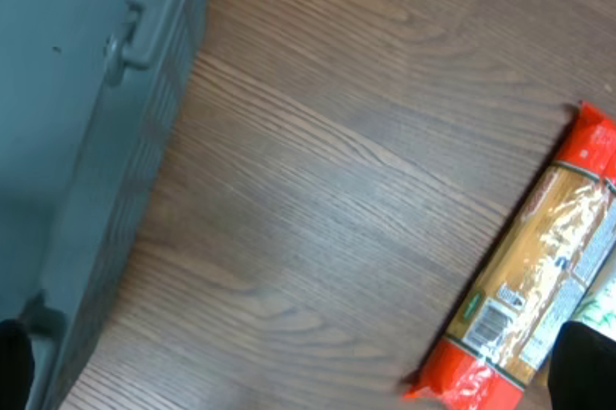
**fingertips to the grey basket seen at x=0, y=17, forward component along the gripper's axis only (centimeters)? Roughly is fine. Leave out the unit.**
36

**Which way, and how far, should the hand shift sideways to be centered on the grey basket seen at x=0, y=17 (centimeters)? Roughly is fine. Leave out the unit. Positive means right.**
-24

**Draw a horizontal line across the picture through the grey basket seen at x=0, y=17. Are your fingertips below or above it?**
below

